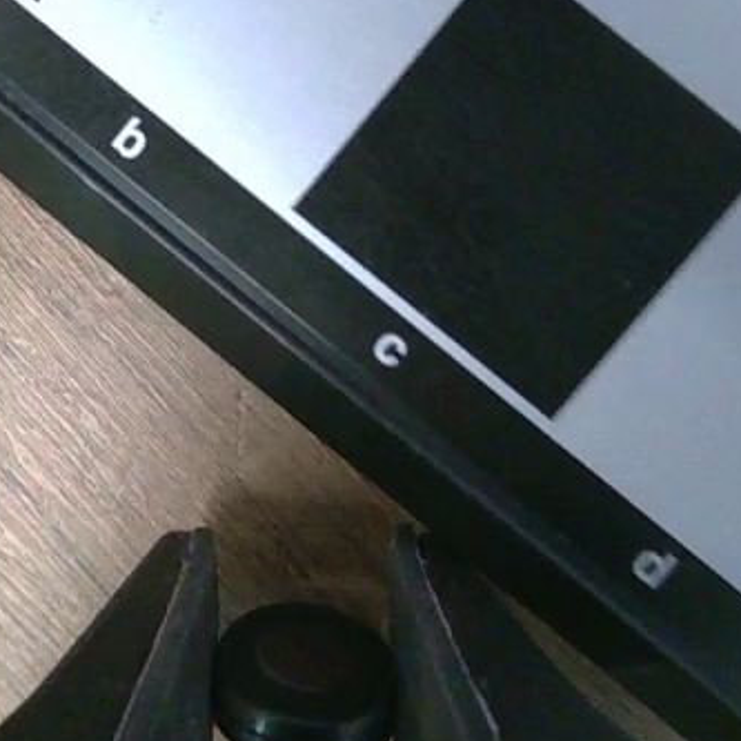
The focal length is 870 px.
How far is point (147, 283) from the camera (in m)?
0.084
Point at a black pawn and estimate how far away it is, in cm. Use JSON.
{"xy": [303, 677], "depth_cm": 8.8}
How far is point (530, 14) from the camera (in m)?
0.080
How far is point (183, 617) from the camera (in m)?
0.074
